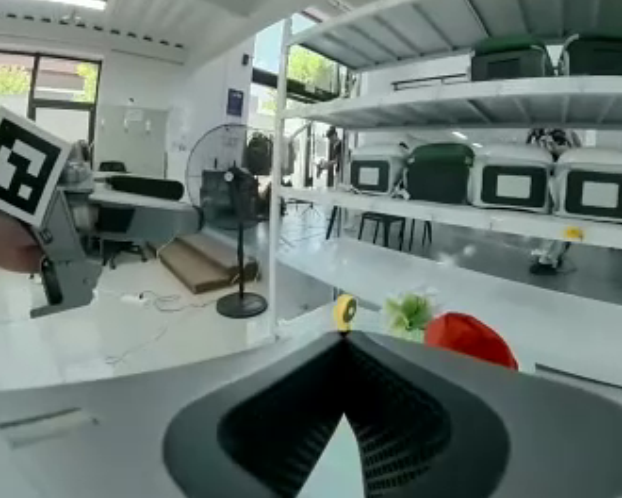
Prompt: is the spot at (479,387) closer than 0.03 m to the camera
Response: no

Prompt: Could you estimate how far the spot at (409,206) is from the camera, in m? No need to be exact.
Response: 0.97 m, roughly.

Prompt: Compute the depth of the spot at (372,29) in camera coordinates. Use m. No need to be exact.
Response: That's 1.09 m.

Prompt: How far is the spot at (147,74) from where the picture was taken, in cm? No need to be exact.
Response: It's roughly 337 cm from the lens.

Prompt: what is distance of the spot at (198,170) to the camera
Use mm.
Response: It's 4046 mm away.

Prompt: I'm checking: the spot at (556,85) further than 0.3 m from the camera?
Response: yes

